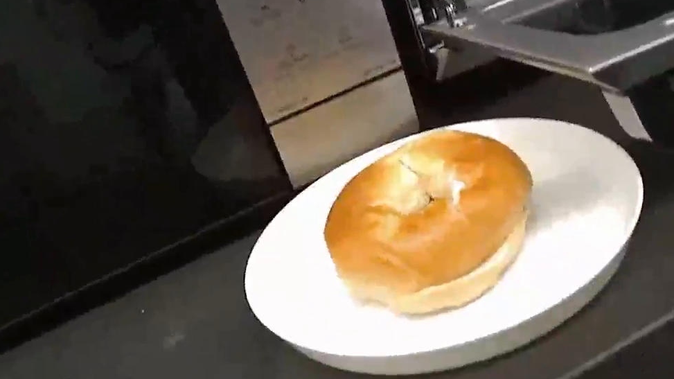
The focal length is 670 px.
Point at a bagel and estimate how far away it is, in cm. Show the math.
Location: (424, 227)
Edges: (340, 277), (529, 171)
Size in pixels = sqrt((529 - 340)^2 + (277 - 171)^2) = 217 px
Actual size ≈ 9.3 cm
Distance from the camera = focal length * actual size / size in pixels = 670 * 9.3 / 217 = 28.7 cm
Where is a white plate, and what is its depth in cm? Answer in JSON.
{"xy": [584, 213], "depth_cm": 29.9}
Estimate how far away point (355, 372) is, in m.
0.266
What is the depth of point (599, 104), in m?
0.403
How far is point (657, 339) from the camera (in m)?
0.243
